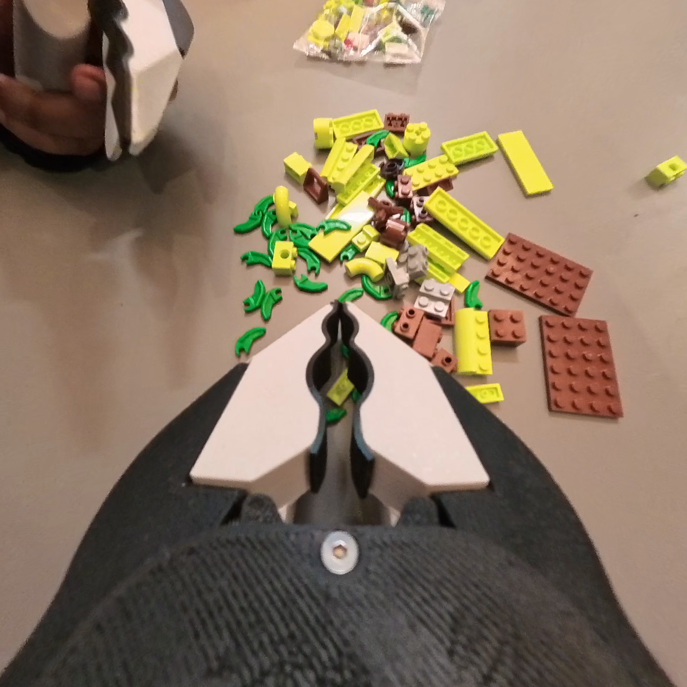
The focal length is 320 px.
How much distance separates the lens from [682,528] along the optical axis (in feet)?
0.45

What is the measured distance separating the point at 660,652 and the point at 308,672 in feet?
0.55

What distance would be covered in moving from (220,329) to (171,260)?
0.174 feet

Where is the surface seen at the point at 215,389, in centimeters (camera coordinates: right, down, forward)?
(-3.5, 1.2, 8.6)

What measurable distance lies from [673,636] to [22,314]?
0.33 meters

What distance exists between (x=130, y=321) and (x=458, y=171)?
207 millimetres

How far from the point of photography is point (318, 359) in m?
0.10

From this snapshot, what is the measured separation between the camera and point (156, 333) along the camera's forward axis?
16.5 centimetres

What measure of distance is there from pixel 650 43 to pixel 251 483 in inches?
15.36

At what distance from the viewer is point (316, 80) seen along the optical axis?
221 millimetres

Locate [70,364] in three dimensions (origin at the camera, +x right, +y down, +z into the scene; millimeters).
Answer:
(-138, 10, 160)

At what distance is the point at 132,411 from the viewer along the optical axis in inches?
6.02

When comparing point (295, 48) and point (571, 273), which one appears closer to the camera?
point (571, 273)

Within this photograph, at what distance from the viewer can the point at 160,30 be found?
0.13 metres

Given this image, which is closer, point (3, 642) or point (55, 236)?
point (3, 642)

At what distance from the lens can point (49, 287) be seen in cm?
17.3

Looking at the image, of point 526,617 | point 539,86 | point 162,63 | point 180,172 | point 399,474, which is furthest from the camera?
point 539,86

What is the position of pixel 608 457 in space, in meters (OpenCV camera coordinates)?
(0.119, 0.051, 0.146)

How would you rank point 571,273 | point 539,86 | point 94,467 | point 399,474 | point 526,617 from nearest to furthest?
1. point 526,617
2. point 399,474
3. point 94,467
4. point 571,273
5. point 539,86

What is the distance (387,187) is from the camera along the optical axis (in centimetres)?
18.9

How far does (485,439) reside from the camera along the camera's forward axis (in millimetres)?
74

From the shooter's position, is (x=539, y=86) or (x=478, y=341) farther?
(x=539, y=86)

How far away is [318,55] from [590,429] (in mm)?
287
